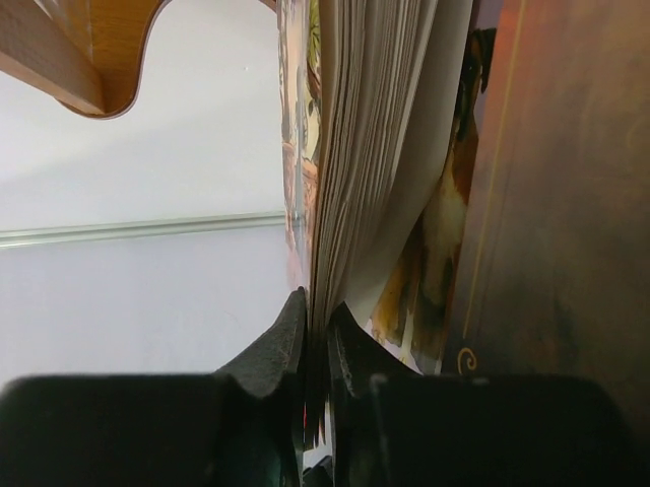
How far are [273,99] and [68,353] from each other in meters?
0.734

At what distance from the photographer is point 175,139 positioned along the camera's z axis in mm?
478

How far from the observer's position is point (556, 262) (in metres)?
0.065

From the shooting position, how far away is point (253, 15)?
285mm

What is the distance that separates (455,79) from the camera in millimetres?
103

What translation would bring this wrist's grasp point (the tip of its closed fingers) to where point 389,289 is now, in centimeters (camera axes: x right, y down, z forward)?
(2.8, -0.3, 0.6)

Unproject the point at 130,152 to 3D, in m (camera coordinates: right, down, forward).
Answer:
(-0.243, -0.116, 0.499)

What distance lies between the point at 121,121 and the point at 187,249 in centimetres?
52.8

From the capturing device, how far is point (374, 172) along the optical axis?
0.347ft

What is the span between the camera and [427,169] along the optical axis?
4.49 inches

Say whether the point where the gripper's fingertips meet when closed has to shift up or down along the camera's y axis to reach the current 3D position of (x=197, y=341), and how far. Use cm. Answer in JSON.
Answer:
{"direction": "down", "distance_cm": 19.9}

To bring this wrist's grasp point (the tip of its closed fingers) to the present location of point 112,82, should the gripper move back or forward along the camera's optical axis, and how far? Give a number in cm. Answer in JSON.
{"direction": "forward", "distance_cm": 5.1}

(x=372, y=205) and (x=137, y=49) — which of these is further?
(x=137, y=49)

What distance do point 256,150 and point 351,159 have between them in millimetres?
475

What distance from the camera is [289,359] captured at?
0.085m

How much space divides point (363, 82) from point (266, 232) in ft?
2.917

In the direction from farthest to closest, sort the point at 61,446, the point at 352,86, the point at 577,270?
the point at 352,86
the point at 577,270
the point at 61,446

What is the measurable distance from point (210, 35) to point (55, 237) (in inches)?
28.64

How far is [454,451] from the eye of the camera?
35mm

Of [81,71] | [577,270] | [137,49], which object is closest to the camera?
[577,270]

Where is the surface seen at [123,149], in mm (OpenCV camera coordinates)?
(-246, -117, 485)

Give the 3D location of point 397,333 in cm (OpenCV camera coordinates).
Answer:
(2.8, 3.3, 14.9)

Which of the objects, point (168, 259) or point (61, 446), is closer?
point (61, 446)

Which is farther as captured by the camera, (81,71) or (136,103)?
(136,103)

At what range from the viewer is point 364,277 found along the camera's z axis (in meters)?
0.125

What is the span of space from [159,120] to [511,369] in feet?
1.428

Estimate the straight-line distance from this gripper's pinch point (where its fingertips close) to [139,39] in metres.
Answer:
0.160
